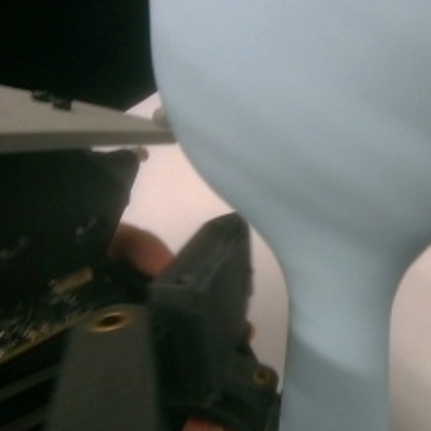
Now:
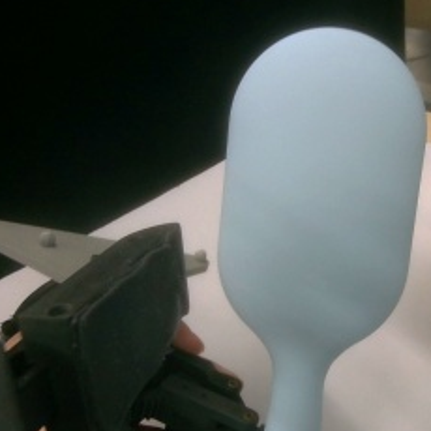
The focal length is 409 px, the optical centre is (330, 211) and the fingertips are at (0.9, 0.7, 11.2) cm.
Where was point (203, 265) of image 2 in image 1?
[164, 130]
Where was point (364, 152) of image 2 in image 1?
out of view
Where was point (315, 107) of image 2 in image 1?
out of view
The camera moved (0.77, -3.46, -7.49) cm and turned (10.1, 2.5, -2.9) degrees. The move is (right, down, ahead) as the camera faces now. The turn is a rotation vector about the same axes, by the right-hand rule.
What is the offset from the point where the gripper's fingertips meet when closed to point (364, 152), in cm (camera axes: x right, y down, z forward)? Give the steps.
In image 1: out of view, so can't triangulate
Depth by eye ~ 12.7 cm
Right of the camera = (x - centre x) * depth / focal length = (364 - 330) * 12.7 / 409 = 1.1 cm
Down from the camera = (y - centre y) * depth / focal length = (152 - 211) * 12.7 / 409 = -1.8 cm
From the fingertips = (right, down, depth) - fingertips = (1.1, -1.8, 12.7) - (0.9, 0.7, 11.2) = (0.2, -2.5, 1.5) cm
Between the fingers? no
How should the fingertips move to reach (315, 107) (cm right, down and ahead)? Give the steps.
In image 1: out of view, so can't triangulate
Depth by eye ~ 12.5 cm
Right of the camera = (x - centre x) * depth / focal length = (315 - 330) * 12.5 / 409 = -0.5 cm
Down from the camera = (y - centre y) * depth / focal length = (107 - 211) * 12.5 / 409 = -3.2 cm
From the fingertips = (right, down, depth) - fingertips = (-0.5, -3.2, 12.5) - (0.9, 0.7, 11.2) = (-1.4, -3.9, 1.3) cm
Between the fingers? no
